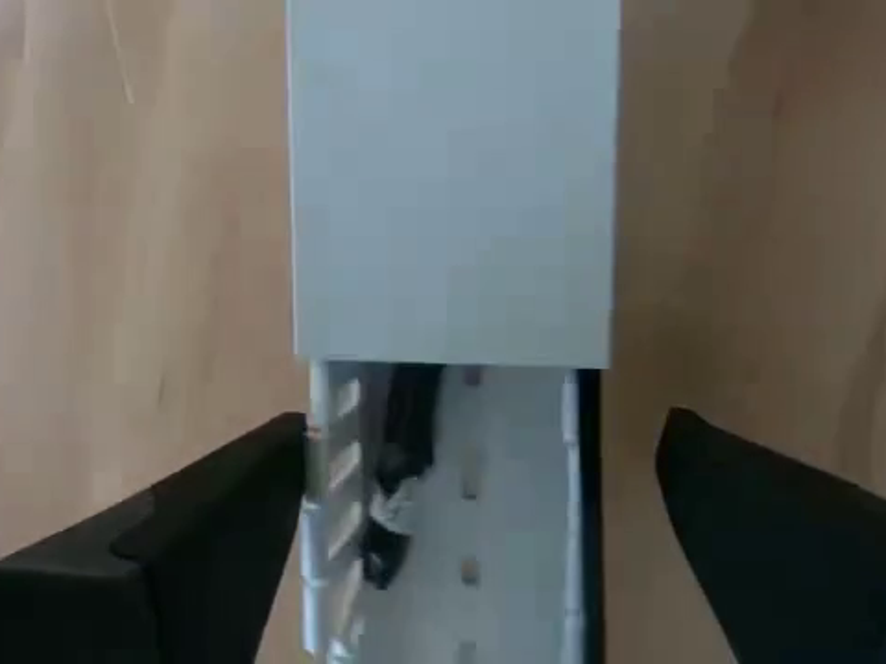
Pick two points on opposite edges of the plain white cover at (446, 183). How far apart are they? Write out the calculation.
Actual size: about 4.7 cm
Endpoints: (292, 183), (613, 183)
Size in the image = 613 - 292 = 321 px
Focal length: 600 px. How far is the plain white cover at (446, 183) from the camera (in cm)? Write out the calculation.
Distance = focal length * actual size / size in the image = 600 * 4.7 / 321 = 8.8 cm
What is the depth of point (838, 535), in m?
0.065
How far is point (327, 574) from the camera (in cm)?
10.4
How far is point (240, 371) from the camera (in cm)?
15.1
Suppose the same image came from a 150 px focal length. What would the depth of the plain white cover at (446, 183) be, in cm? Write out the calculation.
Distance = focal length * actual size / size in the image = 150 * 4.7 / 321 = 2.2 cm
